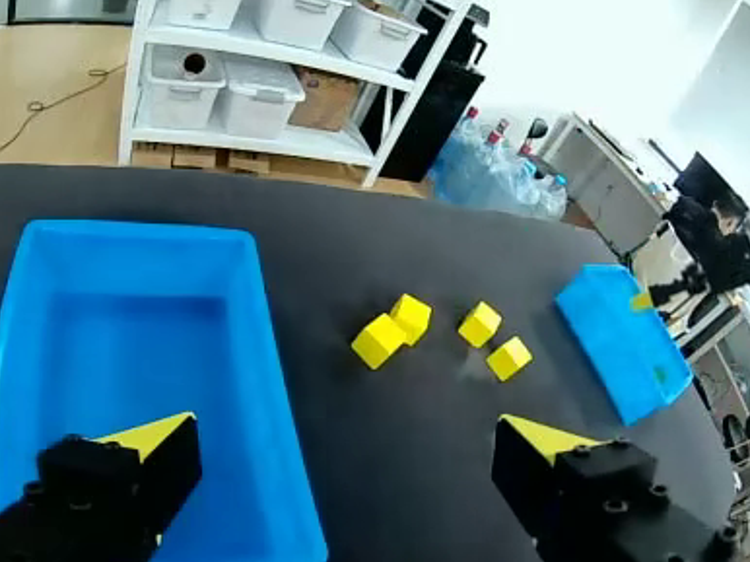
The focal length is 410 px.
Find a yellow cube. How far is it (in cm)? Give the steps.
Pixel: (379, 339)
Edge pixels: (361, 358), (396, 323)
Apparent span = sqrt((396 - 361)^2 + (358 - 323)^2) = 49 px
Physical span: about 4.1 cm
Depth = focal length * physical span / apparent span = 410 * 4.1 / 49 = 34.3 cm
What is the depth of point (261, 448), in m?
0.230
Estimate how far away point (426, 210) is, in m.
0.553
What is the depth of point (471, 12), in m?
1.529
